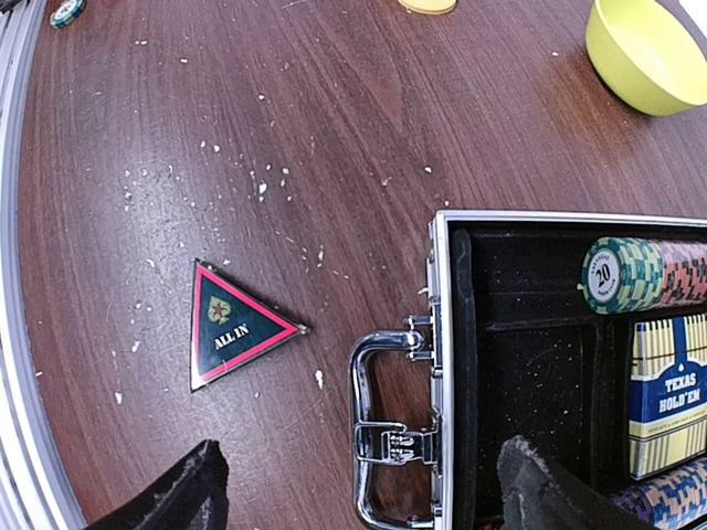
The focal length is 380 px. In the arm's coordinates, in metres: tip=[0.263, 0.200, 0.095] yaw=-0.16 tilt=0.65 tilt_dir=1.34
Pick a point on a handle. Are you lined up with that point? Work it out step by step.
Handle: at (381, 442)
Where the gripper would land if lowered vertically: (357, 416)
Offset right in the picture ≈ 0.011 m
Offset up in the picture ≈ -0.010 m
Picture right, in the arm's axes = (cos(yaw), sin(yaw)) = (cos(-0.16), sin(-0.16)) = (0.987, -0.159)
Picture up, in the arm's axes = (-sin(yaw), cos(yaw)) = (0.159, 0.987)
Move = offset right · picture right + offset up · picture up = 0.011 · (0.987, -0.159) + (-0.010) · (0.159, 0.987) = (0.009, -0.012) m
Goal = tip + move = (0.263, 0.200) + (0.009, -0.012) = (0.272, 0.188) m
Distance to move = √(0.009² + (-0.012)²) = 0.015 m
Lined up (within 0.02 m)? 0.015 < 0.02, so yes
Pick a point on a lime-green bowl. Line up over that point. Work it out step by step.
Lime-green bowl: at (644, 54)
Where the gripper would land if lowered vertically: (357, 416)
Offset right in the picture ≈ 0.241 m
Offset up in the picture ≈ 0.246 m
Picture right, in the arm's axes = (cos(yaw), sin(yaw)) = (cos(-0.16), sin(-0.16)) = (0.987, -0.159)
Picture up, in the arm's axes = (-sin(yaw), cos(yaw)) = (0.159, 0.987)
Move = offset right · picture right + offset up · picture up = 0.241 · (0.987, -0.159) + 0.246 · (0.159, 0.987) = (0.277, 0.204) m
Goal = tip + move = (0.263, 0.200) + (0.277, 0.204) = (0.540, 0.404) m
Distance to move = √(0.277² + 0.204²) = 0.344 m
Lined up before moving (within 0.02 m)? 0.344 ≥ 0.02, so no
